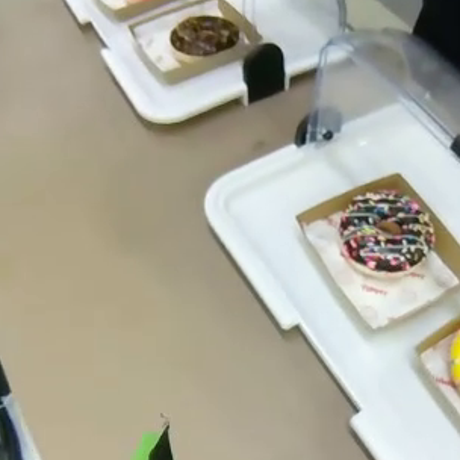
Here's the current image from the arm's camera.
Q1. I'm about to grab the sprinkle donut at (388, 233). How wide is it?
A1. Width-wise, the sprinkle donut at (388, 233) comes in at 0.092 meters.

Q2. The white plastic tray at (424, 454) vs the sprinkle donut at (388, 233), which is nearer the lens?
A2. Comparing how far the white plastic tray at (424, 454) and the sprinkle donut at (388, 233) are from the camera, the nearer is the white plastic tray.

